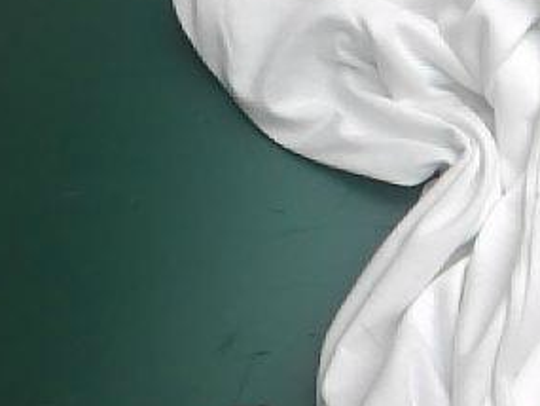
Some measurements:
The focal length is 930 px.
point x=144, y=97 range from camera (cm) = 38.4
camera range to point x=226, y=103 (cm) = 38.2
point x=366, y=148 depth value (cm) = 36.6
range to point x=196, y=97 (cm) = 38.3
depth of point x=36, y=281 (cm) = 36.6
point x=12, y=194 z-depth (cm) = 37.6
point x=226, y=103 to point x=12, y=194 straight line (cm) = 8.8
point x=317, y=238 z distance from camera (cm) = 36.3
